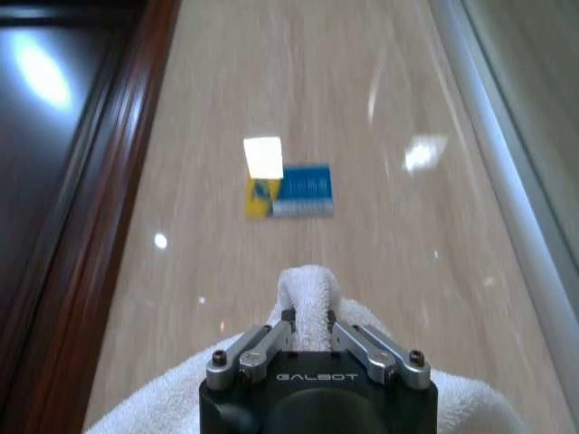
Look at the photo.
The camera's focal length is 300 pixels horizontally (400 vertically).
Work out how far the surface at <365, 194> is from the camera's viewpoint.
Around 41.4 centimeters.
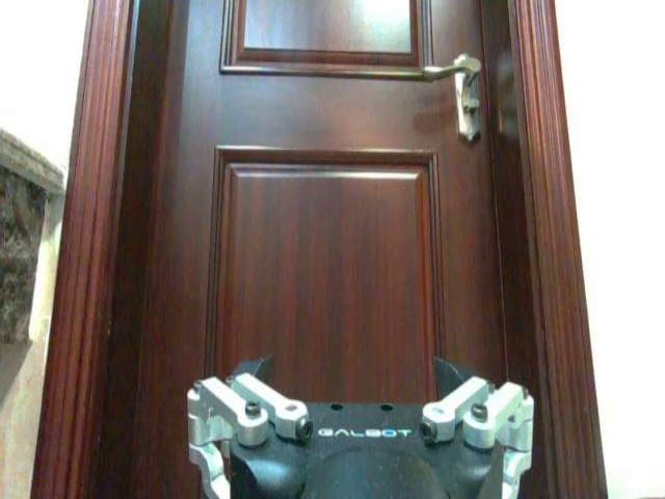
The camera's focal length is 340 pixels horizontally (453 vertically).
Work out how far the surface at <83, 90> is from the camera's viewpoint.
Around 56.4 centimeters.
